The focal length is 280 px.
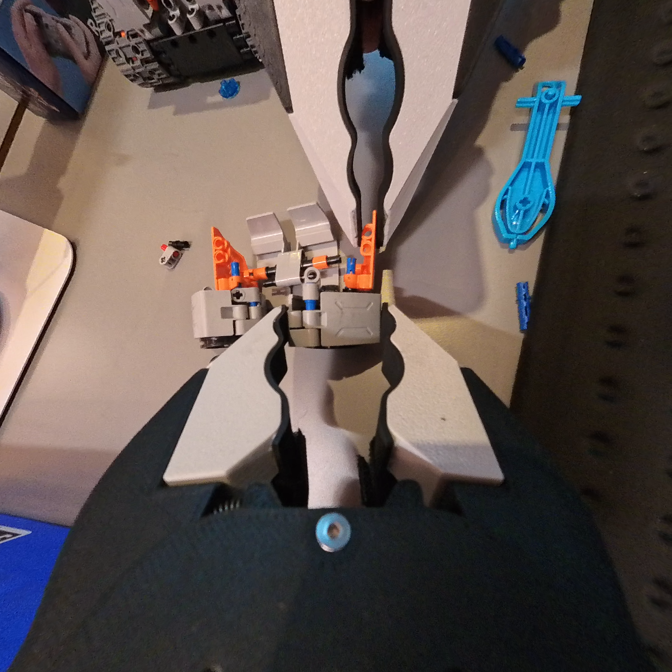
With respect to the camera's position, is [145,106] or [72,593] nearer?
[72,593]

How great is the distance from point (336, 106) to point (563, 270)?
0.121 m

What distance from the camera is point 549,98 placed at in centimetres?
14.2

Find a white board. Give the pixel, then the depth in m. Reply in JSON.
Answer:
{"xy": [29, 309], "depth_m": 0.241}

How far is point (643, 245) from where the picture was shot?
11.7 centimetres

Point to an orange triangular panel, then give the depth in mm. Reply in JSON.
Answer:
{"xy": [223, 258], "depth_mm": 168}

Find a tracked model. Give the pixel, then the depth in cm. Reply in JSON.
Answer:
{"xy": [182, 43], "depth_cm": 20.1}

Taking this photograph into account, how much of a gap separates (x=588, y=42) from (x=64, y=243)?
38.7 cm

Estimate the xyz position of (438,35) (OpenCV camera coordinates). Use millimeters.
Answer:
(34, -99, 93)

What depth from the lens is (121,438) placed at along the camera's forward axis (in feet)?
0.646

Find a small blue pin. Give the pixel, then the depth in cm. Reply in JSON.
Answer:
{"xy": [522, 305], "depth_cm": 14.0}

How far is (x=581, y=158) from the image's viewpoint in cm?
13.5

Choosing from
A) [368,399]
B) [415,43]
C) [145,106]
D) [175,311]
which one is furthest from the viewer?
[145,106]

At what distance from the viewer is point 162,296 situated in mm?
209

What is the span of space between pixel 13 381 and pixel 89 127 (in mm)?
240

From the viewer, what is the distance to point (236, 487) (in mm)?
64

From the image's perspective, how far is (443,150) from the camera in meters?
0.168

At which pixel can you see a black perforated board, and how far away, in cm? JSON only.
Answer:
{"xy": [618, 327], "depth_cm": 11.5}

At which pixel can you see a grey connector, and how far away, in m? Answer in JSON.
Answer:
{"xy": [289, 269], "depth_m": 0.168}

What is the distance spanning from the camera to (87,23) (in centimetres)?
26.0

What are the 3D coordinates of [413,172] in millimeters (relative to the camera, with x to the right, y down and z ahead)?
(33, -70, 120)

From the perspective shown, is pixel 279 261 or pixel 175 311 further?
pixel 175 311

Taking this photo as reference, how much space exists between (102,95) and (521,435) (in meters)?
0.423
